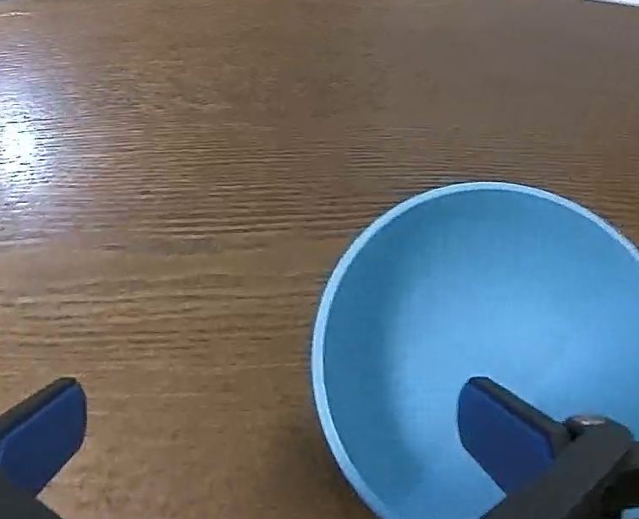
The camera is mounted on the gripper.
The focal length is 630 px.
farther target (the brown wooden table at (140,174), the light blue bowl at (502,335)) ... brown wooden table
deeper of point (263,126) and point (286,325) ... point (263,126)
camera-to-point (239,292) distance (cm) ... 30.3
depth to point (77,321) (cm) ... 28.8
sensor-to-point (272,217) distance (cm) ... 32.5
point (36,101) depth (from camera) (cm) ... 35.0
